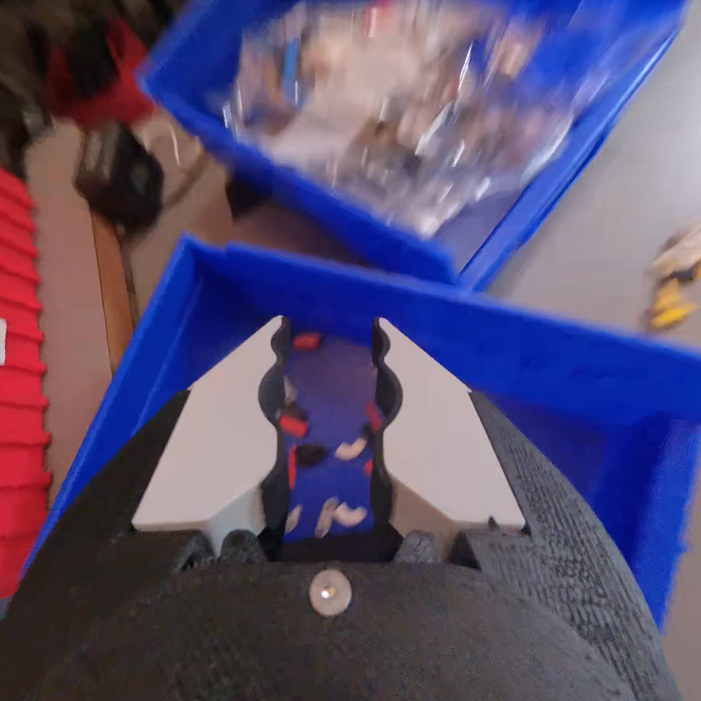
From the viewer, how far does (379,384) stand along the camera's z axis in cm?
11.1

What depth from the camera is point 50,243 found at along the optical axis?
33.1 centimetres

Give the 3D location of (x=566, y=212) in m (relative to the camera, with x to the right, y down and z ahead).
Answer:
(0.156, -0.101, 0.265)

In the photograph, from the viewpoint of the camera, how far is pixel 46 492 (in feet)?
0.839

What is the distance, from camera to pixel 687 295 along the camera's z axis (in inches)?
9.23

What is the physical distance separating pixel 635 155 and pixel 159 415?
34.5 cm

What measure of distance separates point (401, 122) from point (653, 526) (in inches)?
10.23

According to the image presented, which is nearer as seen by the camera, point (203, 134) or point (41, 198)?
point (203, 134)

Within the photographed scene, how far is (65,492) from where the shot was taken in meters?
0.185

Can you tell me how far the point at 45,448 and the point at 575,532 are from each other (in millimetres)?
359

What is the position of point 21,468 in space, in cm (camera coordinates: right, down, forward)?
(-24.6, 8.9, 24.5)

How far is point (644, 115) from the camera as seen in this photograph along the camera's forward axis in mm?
268

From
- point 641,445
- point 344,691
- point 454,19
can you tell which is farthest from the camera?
point 454,19

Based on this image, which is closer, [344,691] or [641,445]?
[344,691]

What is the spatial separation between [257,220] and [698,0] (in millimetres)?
379

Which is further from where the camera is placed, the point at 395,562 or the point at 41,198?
the point at 41,198

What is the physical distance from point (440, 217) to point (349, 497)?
18.8 centimetres

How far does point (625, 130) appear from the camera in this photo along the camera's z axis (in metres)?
0.269

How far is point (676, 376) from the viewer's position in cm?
15.1

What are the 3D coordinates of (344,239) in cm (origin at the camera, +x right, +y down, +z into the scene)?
(-0.6, -8.4, 26.7)

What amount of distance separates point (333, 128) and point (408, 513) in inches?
9.65

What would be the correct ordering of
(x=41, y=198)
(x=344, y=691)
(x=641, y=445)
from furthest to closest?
(x=41, y=198), (x=641, y=445), (x=344, y=691)

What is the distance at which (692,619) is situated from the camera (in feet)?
0.638
